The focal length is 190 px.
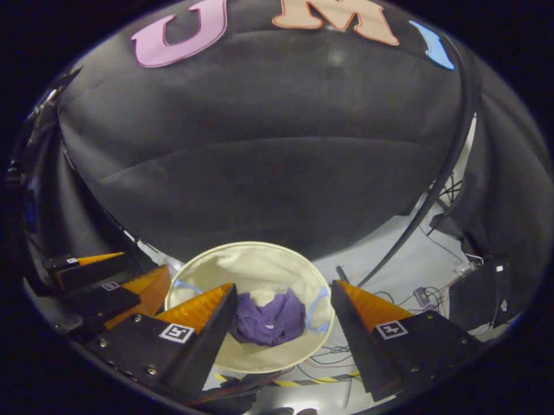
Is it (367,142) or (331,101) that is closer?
(331,101)

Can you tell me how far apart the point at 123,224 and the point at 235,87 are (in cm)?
57.4

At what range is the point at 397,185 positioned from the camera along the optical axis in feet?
1.93

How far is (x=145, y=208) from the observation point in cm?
48.5

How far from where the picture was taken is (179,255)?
26.85 inches

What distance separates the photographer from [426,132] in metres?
0.41

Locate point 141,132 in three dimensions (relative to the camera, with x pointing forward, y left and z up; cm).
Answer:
(34.5, 35.2, 22.2)

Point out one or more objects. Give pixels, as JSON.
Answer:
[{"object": "hamper", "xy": [251, 261]}, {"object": "black curved pole", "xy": [431, 196]}]

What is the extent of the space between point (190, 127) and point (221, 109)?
0.10 metres

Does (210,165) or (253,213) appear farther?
(253,213)

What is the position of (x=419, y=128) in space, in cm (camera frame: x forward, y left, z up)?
(39.6, -43.5, 28.4)

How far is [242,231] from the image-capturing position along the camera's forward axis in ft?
2.30

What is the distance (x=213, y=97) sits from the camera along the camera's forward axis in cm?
34.0

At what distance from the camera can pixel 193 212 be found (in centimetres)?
58.6

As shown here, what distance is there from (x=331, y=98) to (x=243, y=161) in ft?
0.97

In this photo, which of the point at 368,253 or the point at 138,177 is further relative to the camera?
the point at 368,253

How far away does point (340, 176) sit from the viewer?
544 millimetres

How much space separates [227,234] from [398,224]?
1069mm
